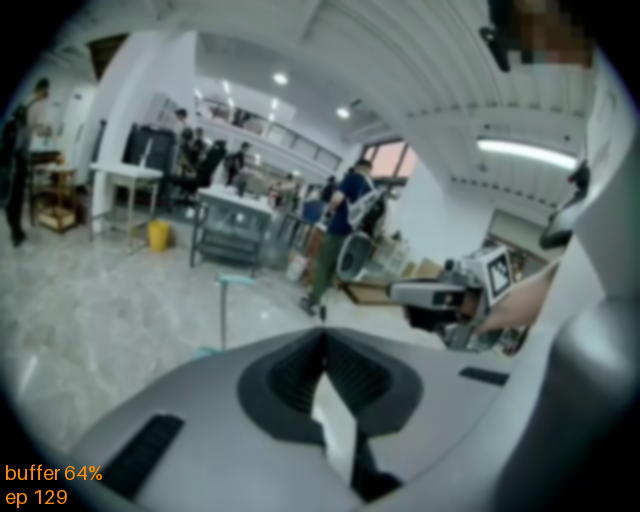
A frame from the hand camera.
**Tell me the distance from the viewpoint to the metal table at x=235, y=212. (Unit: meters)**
1.24

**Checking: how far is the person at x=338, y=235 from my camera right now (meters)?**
1.35

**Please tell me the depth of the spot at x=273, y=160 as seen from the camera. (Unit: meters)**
6.13

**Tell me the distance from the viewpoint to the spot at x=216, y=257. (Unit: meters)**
1.58

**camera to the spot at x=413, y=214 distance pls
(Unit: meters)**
3.49

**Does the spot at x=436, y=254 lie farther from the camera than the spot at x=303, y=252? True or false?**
True.

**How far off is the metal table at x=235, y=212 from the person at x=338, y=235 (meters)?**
0.96

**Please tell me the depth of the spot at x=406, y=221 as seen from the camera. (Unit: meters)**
3.64

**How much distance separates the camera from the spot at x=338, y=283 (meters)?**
2.18

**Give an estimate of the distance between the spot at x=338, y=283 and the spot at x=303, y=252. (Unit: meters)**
0.69

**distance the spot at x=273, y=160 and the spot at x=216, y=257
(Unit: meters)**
6.38

